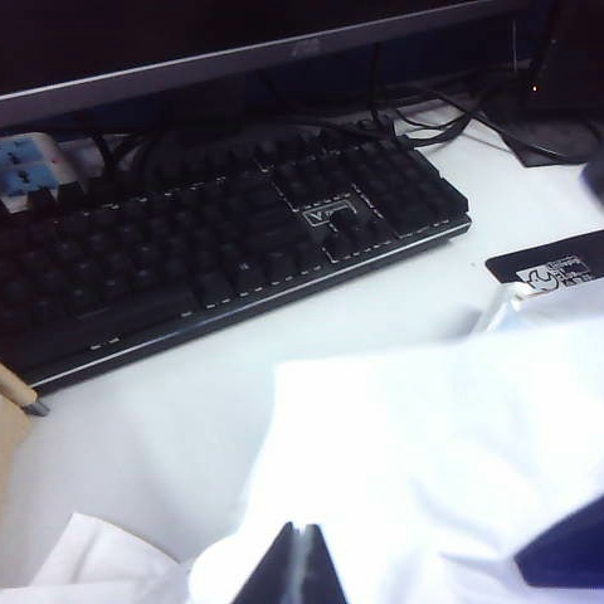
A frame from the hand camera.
need to line the fingers up with the black keyboard at x=196, y=252, which way, left or right? Tell me briefly. Looks like left.
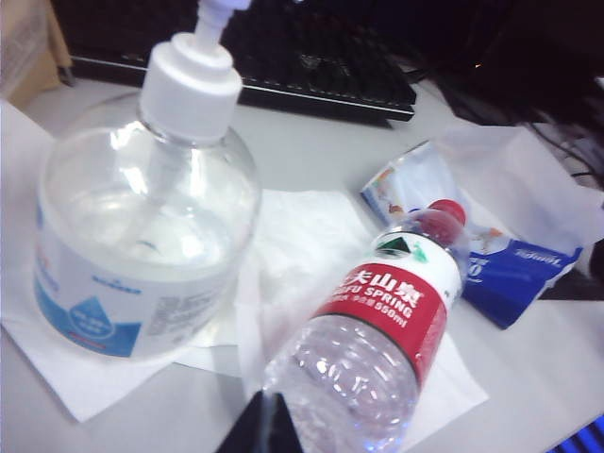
need to line the fingers up with the alcohol sanitizer bottle at x=141, y=245, which way, left or right? Tell me briefly. Looks like left.
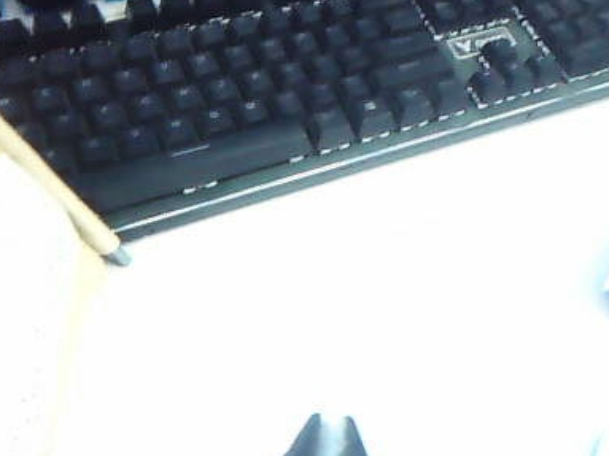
need to line the fingers up with the keyboard at x=310, y=80, which way, left or right? Tell me briefly. Looks like left.
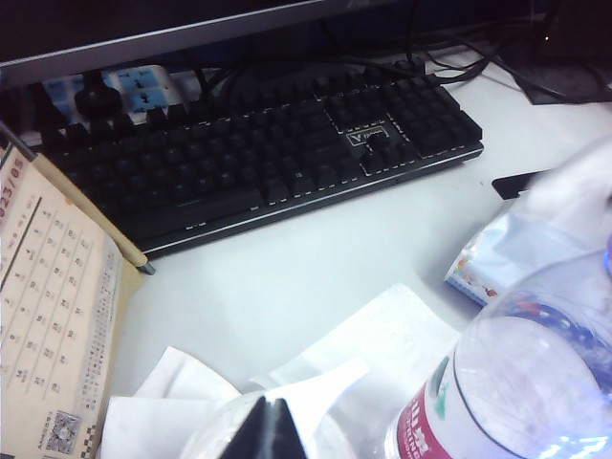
need to line the fingers up with the black keyboard at x=269, y=163, which way, left or right? Tell me briefly. Looks like left.
